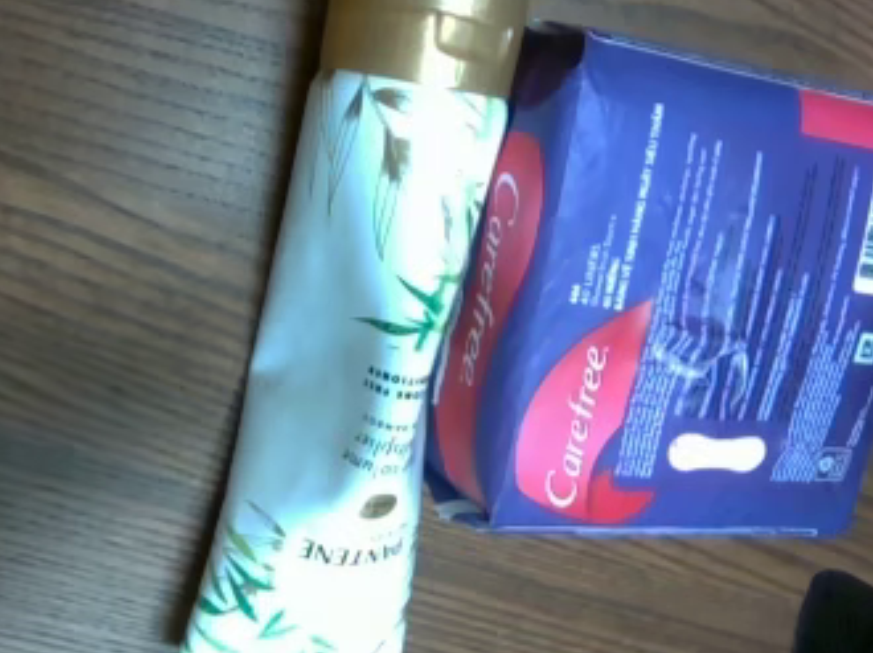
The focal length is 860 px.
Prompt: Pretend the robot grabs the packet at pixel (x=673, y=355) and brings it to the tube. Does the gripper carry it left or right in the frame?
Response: left

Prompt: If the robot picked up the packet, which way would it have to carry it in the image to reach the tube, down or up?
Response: down

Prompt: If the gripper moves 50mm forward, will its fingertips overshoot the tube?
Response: no

